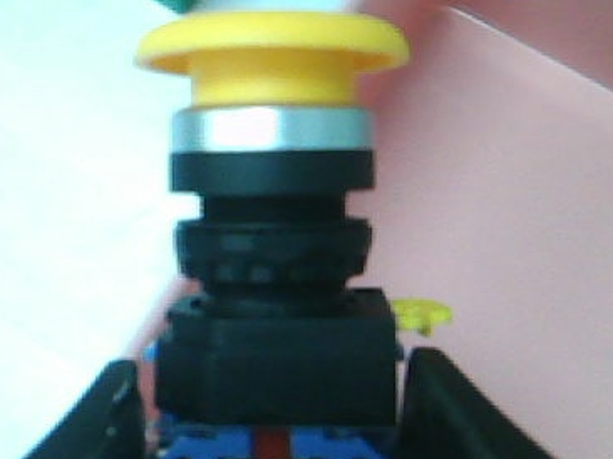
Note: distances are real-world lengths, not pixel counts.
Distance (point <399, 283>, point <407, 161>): 1.9 inches
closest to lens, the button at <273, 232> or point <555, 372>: the button at <273, 232>
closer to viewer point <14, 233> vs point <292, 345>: point <292, 345>
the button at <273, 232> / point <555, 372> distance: 9.5 inches
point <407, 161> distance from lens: 12.8 inches
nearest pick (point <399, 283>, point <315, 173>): point <315, 173>
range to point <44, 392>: 11.9 inches
